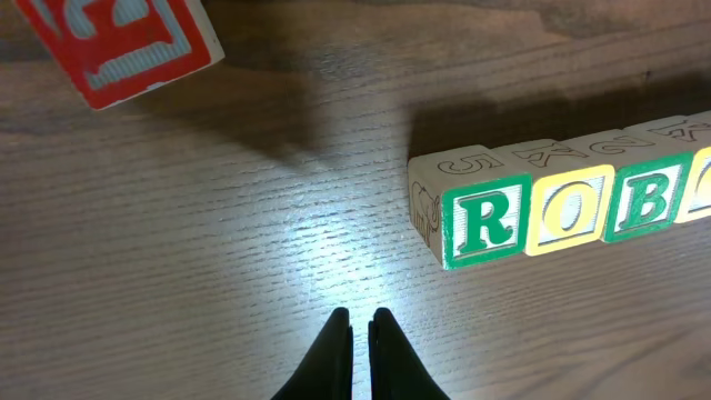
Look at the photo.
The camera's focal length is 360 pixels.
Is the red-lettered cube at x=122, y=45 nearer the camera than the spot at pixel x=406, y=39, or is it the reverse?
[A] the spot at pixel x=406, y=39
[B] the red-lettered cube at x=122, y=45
B

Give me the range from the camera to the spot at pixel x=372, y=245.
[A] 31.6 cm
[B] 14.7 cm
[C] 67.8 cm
B

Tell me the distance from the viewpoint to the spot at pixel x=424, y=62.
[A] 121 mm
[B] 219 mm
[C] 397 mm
A

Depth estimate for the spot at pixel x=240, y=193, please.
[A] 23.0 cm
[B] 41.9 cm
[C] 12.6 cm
C

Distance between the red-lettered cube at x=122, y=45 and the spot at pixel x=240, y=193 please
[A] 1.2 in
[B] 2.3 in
B

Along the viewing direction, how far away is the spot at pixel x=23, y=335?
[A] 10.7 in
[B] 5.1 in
B

